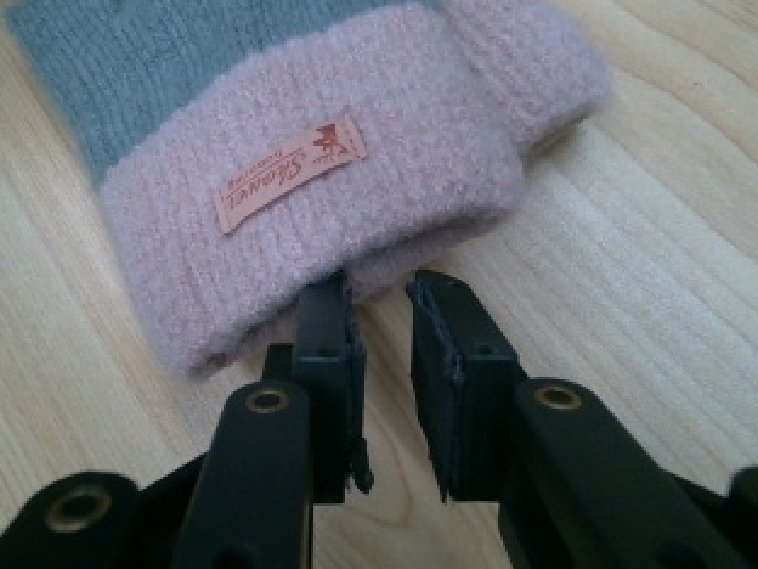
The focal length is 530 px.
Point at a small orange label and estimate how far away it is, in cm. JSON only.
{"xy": [287, 173], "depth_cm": 10.8}
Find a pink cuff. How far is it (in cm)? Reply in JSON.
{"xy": [307, 229], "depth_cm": 10.6}
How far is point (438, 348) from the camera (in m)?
0.080
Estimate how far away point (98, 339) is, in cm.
13.5
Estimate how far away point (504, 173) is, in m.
0.104
